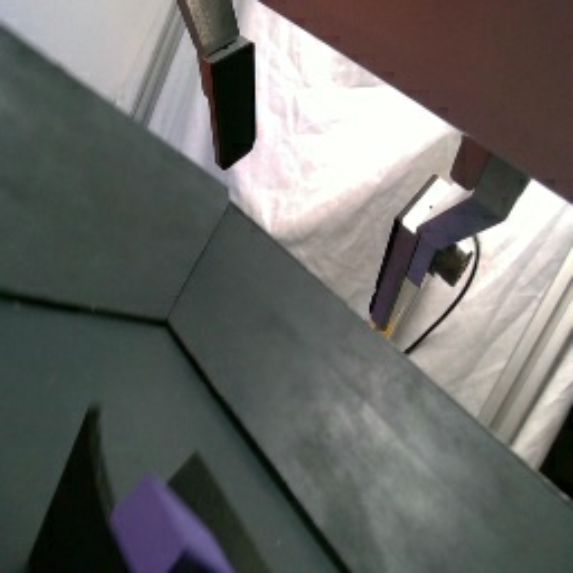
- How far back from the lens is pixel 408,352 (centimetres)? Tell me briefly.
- About 54.1 cm.
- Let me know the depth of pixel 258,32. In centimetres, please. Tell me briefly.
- It's roughly 79.4 cm from the lens.
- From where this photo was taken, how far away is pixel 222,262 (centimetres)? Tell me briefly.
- Close to 54.0 cm.
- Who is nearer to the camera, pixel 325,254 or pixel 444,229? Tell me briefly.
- Pretty sure it's pixel 444,229.
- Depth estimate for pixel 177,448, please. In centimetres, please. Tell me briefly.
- That's 31.7 cm.
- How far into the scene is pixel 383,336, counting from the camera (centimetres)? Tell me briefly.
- I'd estimate 46.5 cm.
